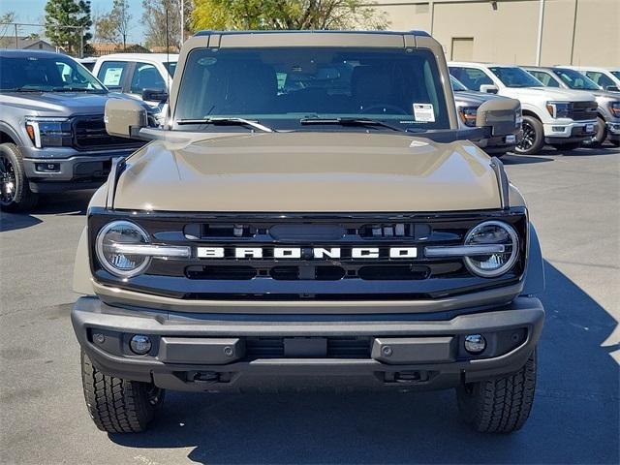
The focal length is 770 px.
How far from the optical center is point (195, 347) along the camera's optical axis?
3000mm

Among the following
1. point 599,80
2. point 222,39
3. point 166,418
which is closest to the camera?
point 166,418

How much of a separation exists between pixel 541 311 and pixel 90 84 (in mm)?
8772

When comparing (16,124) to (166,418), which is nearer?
(166,418)

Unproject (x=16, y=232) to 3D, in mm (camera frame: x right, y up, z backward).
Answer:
(-3229, 5, -8531)

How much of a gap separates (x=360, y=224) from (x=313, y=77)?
6.06 ft

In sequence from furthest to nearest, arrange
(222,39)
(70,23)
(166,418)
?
(70,23), (222,39), (166,418)

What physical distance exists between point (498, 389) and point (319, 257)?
1145mm

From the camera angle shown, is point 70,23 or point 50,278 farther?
point 70,23

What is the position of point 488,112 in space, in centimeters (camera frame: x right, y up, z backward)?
(105, 70, -456)

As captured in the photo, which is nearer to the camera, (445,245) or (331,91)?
(445,245)

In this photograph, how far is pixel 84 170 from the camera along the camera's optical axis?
29.8 ft

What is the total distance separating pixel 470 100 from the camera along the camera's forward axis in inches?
580

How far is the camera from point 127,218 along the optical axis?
3.12 m

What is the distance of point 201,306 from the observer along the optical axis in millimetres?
3062

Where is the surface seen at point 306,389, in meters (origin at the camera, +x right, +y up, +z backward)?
(-0.01, -0.64, -3.15)

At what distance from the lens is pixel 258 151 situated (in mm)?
3785

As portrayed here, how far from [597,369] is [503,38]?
36226 mm

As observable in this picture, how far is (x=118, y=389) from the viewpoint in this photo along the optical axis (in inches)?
138

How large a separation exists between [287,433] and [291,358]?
3.15ft

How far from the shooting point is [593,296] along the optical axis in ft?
20.8

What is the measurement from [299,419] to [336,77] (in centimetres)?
200

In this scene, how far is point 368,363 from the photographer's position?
3039 millimetres
